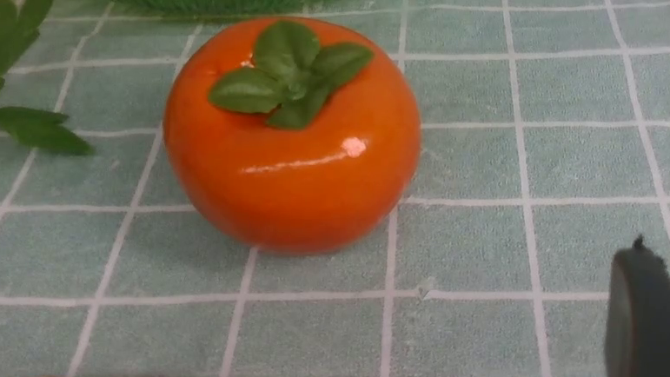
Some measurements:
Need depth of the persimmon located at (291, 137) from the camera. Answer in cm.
24.1 centimetres

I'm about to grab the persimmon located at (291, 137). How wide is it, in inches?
3.3 inches

